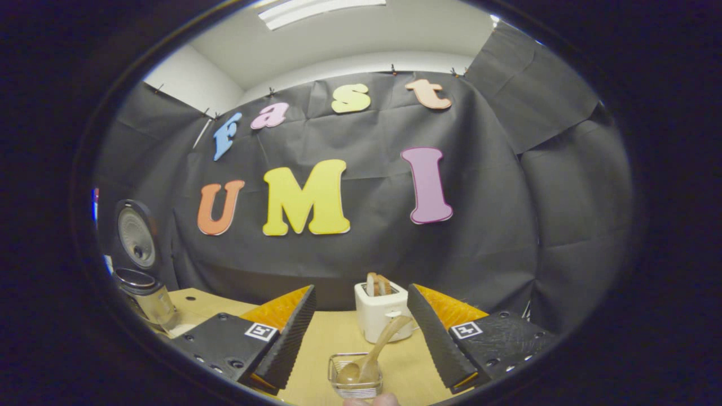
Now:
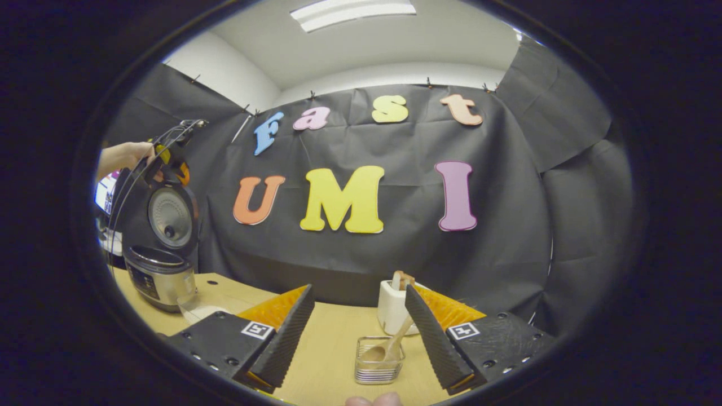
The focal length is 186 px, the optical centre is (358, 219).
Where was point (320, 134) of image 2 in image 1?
[277, 131]
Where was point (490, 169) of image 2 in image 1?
[462, 154]
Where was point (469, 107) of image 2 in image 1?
[436, 91]
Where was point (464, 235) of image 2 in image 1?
[439, 227]
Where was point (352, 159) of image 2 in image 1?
[311, 154]
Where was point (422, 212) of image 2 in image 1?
[391, 206]
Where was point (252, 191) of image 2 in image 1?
[214, 199]
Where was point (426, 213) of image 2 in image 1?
[395, 206]
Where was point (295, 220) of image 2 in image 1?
[258, 226]
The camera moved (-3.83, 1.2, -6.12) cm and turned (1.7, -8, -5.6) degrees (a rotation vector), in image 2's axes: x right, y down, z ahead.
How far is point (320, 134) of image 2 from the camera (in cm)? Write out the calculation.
Match in image 1: (277, 131)
Lens distortion: too large to triangulate
Estimated depth ≈ 91.5 cm
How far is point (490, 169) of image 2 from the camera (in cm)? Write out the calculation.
Match in image 1: (462, 154)
Lens distortion: too large to triangulate
Estimated depth ≈ 61.8 cm
